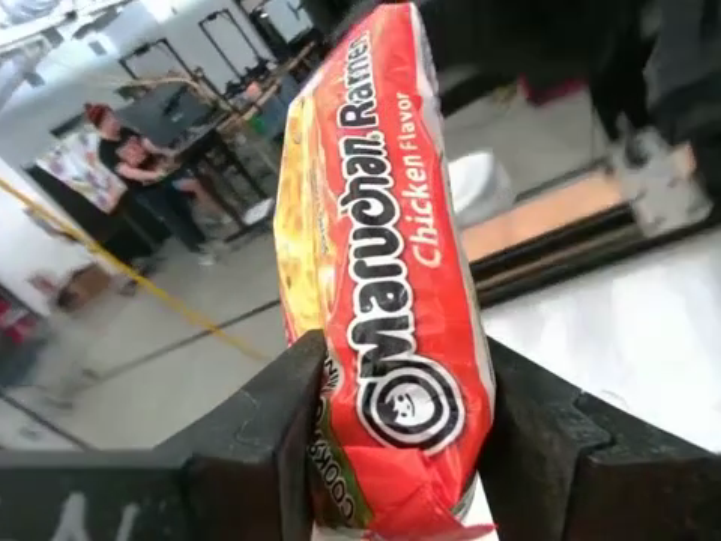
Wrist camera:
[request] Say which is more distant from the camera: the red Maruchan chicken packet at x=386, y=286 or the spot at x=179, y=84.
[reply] The spot at x=179, y=84.
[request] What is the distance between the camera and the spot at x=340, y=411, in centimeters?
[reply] 7.6 centimeters.
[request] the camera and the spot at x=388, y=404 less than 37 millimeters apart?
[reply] No.
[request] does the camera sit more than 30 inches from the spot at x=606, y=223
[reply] No.
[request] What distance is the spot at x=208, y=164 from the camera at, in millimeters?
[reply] 4235 millimeters.
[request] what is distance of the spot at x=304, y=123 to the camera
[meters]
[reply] 0.114 meters.
